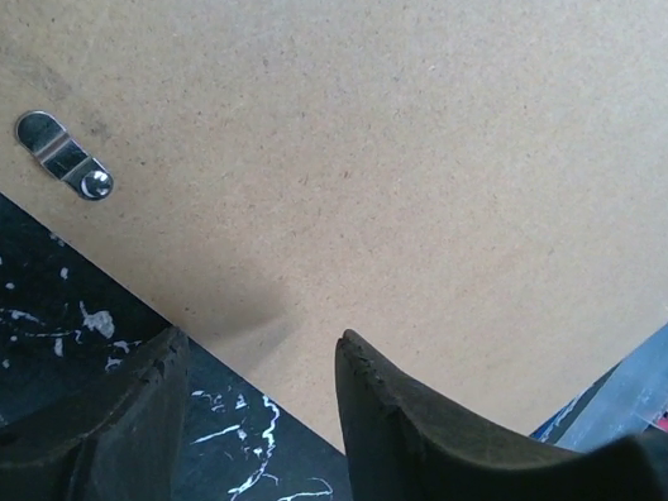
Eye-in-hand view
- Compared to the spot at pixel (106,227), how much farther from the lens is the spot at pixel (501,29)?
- Roughly 0.041 m.
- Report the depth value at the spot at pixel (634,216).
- Roughly 0.277 m.
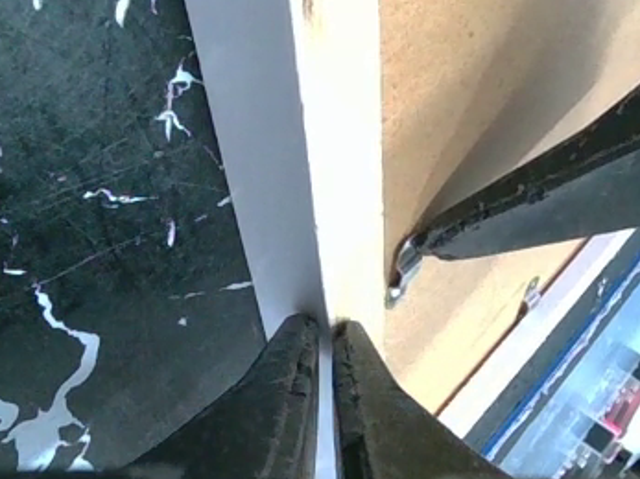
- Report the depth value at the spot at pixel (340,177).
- Roughly 0.118 m.
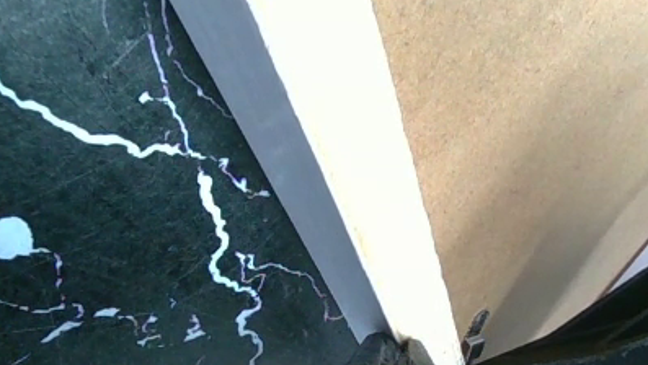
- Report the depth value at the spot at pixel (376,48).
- Roughly 0.099 m.
